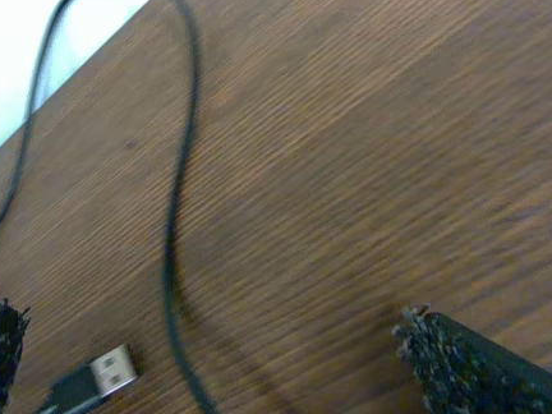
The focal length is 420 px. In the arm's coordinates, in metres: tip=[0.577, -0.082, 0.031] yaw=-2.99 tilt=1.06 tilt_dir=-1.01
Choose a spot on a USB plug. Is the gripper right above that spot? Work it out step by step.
USB plug: at (79, 394)
Where the gripper would land: (292, 345)
Gap right in the image: about -0.079 m
Gap up in the image: about -0.013 m
Image right, in the arm's axes = (cos(yaw), sin(yaw)) = (cos(-2.99), sin(-2.99)) = (-0.989, -0.151)
Image up, in the arm's axes = (-sin(yaw), cos(yaw)) = (0.151, -0.989)
Move = gap right * image right + gap up * image up = -0.079 * (-0.989, -0.151) + (-0.013) * (0.151, -0.989) = (0.076, 0.025) m
Target = tip + move = (0.577, -0.082) + (0.076, 0.025) = (0.653, -0.057) m
Length of the move = sqrt(0.076^2 + 0.025^2) = 0.080 m
Lined up (within 0.02 m)? 0.080 >= 0.02, so no
